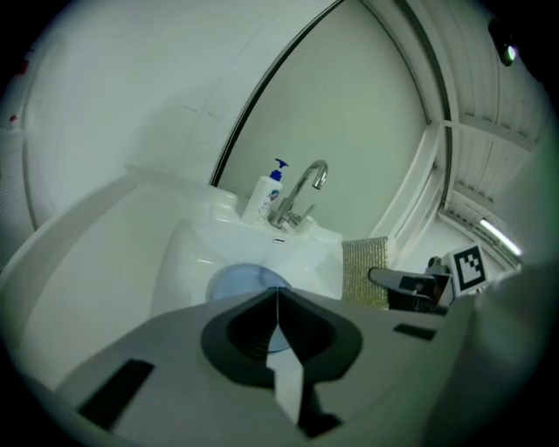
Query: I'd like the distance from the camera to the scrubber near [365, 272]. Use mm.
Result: 200 millimetres
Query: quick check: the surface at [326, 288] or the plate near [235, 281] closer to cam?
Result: the plate near [235, 281]
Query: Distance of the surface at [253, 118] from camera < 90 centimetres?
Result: yes
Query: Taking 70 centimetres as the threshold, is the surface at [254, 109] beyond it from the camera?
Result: no
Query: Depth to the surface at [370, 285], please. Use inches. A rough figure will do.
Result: 7 inches
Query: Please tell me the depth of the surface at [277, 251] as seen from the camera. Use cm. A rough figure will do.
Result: 45 centimetres
